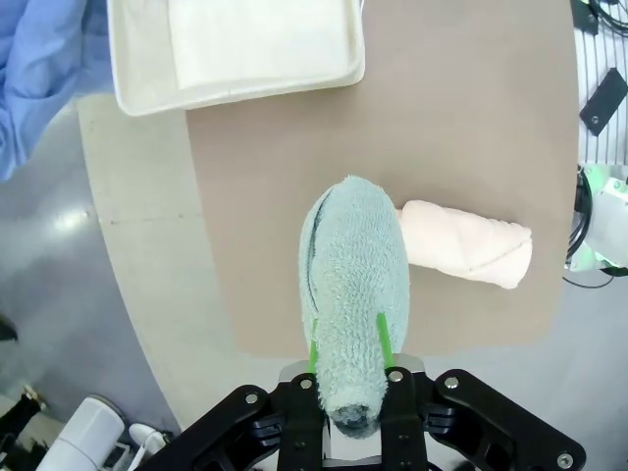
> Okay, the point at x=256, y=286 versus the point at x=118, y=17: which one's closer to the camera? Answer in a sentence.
Looking at the point at x=256, y=286 and the point at x=118, y=17, the camera sits closer to the point at x=118, y=17.
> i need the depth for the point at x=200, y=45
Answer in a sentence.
The camera is separated from the point at x=200, y=45 by 43.7 centimeters.
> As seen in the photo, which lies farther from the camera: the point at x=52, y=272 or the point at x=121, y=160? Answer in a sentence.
In terms of distance to the camera, between the point at x=52, y=272 and the point at x=121, y=160 the larger belongs to the point at x=52, y=272.
